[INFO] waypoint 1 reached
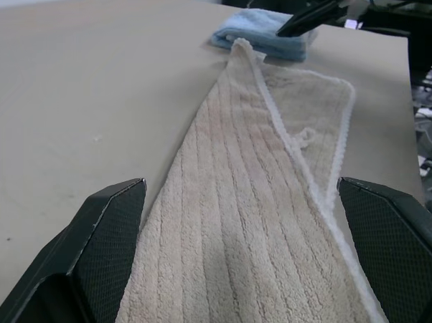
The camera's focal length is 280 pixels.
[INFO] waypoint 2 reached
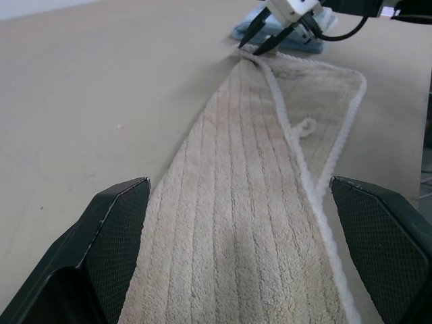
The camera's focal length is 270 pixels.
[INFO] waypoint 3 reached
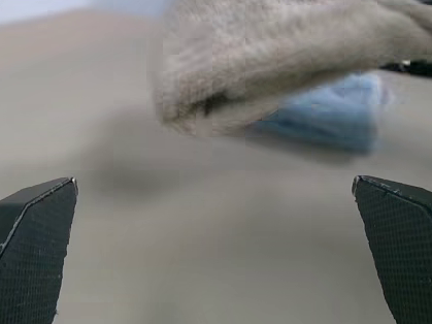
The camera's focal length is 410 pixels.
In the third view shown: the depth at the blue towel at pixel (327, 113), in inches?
Around 14.1 inches.
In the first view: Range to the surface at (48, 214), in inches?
That's 6.9 inches.
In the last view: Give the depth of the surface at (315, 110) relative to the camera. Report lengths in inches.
I'd say 14.3 inches.
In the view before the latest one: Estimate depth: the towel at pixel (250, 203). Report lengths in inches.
Maybe 7.0 inches.
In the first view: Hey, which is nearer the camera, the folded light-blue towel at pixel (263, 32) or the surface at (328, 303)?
That's the surface at (328, 303).
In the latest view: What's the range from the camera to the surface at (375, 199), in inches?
Roughly 3.8 inches from the viewpoint.
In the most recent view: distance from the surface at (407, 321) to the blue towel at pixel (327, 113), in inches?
That's roughly 11.4 inches.
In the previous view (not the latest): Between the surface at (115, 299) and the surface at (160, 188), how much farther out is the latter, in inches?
4.7 inches behind.
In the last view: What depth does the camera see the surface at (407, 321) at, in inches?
About 3.3 inches.
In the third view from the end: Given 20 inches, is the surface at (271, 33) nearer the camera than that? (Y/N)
Y.
